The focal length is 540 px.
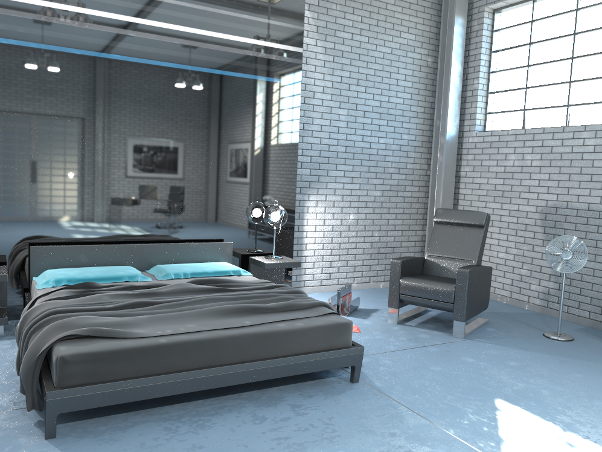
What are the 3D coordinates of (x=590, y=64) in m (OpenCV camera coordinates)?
(3.00, -1.67, 5.54)

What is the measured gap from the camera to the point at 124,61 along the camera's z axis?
4855 mm

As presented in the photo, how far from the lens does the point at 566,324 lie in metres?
5.39

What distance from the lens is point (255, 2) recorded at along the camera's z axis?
5.41 meters

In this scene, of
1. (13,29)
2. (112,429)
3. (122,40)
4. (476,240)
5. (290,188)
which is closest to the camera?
(112,429)

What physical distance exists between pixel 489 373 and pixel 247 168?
9.99ft

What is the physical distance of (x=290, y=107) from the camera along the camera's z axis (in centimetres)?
573

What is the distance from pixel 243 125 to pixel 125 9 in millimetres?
1504

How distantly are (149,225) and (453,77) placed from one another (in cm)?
407

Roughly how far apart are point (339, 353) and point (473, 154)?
13.4ft

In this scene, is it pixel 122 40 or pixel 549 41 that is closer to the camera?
pixel 122 40

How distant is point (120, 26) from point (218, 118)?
3.93 ft

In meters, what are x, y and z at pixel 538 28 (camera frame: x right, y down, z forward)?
(2.70, -2.25, 6.08)

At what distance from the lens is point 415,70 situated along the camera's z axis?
6.70m

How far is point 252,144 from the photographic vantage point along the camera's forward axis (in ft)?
18.2

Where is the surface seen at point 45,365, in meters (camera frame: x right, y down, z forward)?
(-1.40, 0.77, 2.95)

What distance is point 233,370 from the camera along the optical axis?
3091mm

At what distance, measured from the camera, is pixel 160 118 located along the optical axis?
16.6 ft

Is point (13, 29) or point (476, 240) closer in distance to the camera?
point (13, 29)

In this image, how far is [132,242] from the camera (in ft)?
16.6

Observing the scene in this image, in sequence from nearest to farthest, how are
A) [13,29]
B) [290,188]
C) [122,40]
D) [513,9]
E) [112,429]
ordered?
1. [112,429]
2. [13,29]
3. [122,40]
4. [290,188]
5. [513,9]

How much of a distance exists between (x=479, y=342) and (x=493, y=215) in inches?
86.8
